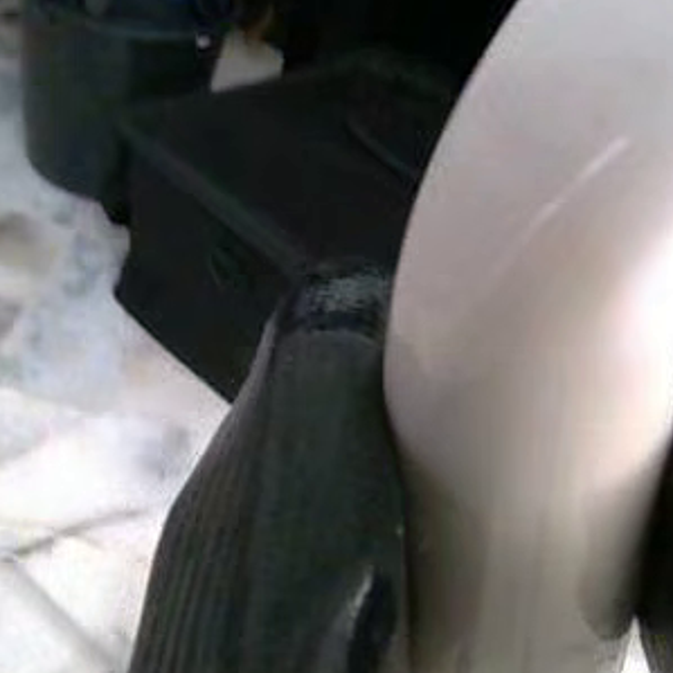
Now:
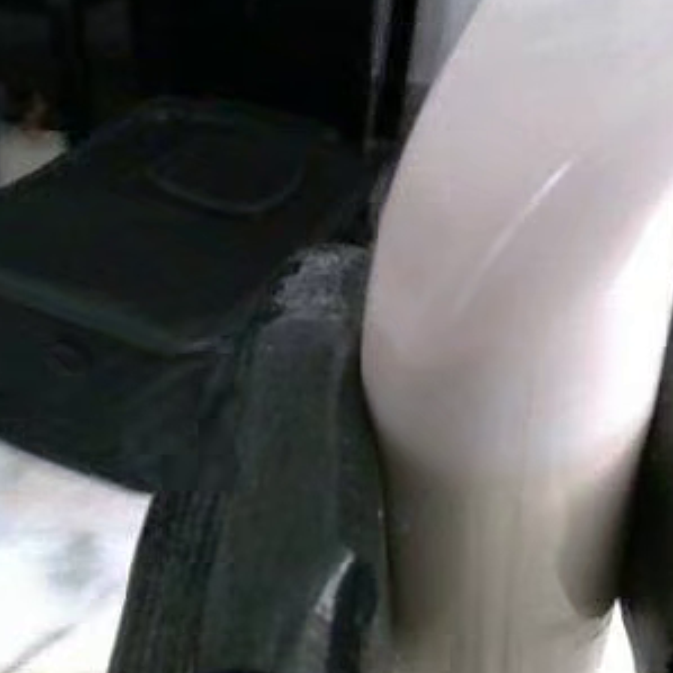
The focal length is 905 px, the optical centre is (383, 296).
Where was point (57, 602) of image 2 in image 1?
[139, 483]
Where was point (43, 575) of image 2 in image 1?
[136, 455]
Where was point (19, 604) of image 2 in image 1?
[105, 472]
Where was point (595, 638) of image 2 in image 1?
on the gripper
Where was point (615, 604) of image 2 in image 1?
on the gripper
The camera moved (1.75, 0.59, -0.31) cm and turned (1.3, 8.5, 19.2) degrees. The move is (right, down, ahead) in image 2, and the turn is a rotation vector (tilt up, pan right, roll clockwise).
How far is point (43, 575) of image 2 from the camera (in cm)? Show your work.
Match in image 1: (136, 455)
Lens distortion: small
With the camera's turn undone = (136, 455) rotated by (-1.3, -8.5, -19.2) degrees = (60, 584)
Shift in x = 60 − 43 = 17 px
Pixels from centre = 60 − 383 = -323 px
Depth = (focal length × move right − pixels from centre × move ahead) / shift = (905 × 1.75 − (-323) × (-0.31)) / 17 = (1583.75 − 100.13) / 17 = 1483.62 / 17 = 87.3 cm
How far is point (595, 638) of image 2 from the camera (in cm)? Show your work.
Match in image 1: it moves with the camera, so can't triangulate
Depth by eye ≈ 7.9 cm
